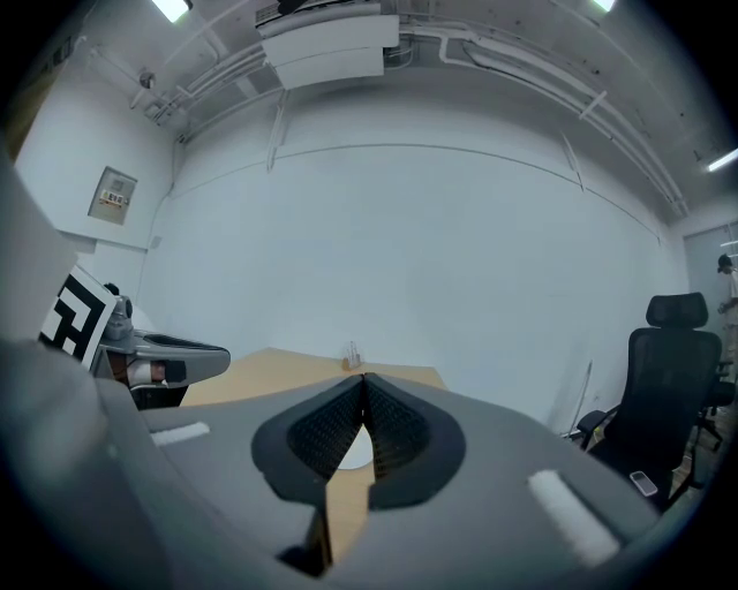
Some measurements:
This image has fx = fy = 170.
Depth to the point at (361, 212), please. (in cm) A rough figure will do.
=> It's roughly 93 cm from the lens.
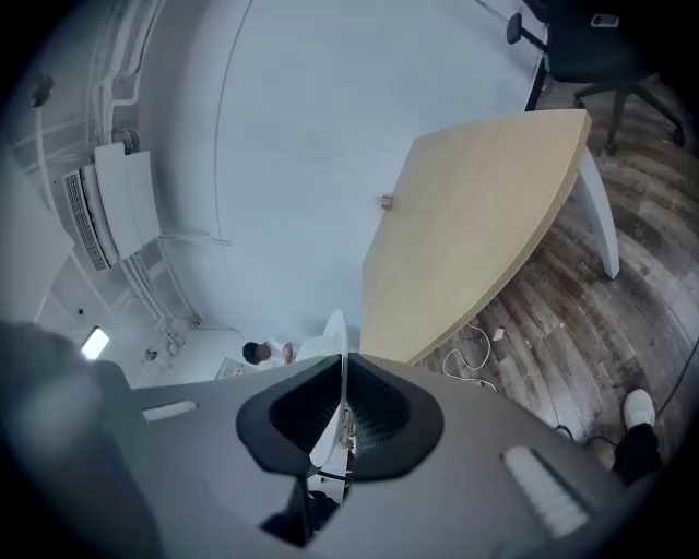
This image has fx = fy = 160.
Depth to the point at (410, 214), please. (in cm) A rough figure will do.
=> It's roughly 64 cm from the lens.
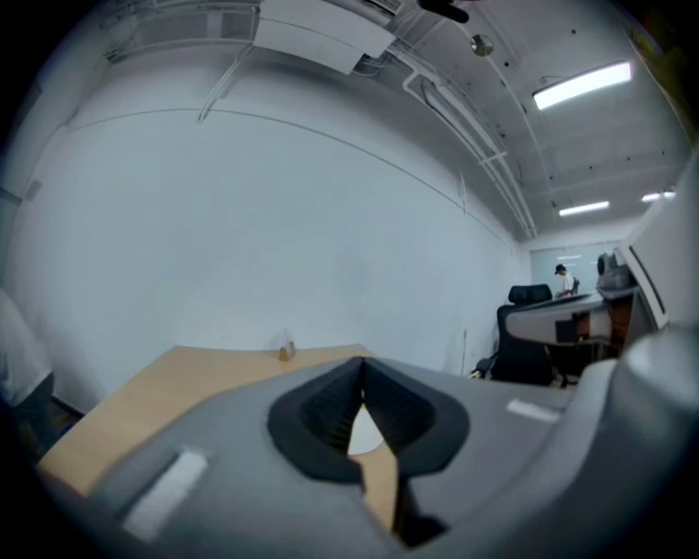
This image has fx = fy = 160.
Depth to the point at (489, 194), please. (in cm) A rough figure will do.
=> It's roughly 228 cm from the lens.
